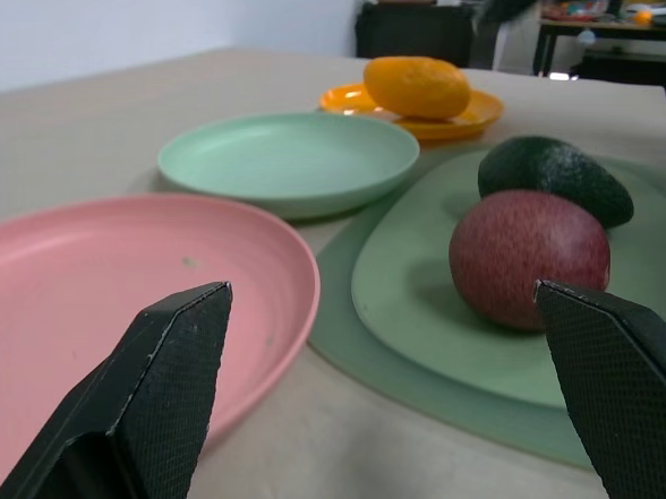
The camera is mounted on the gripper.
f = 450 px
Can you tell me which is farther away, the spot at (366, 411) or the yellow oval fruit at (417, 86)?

yellow oval fruit at (417, 86)

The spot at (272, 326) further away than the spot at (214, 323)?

Yes

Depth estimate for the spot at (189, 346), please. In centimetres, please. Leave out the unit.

7.8

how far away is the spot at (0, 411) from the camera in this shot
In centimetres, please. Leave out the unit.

15.9

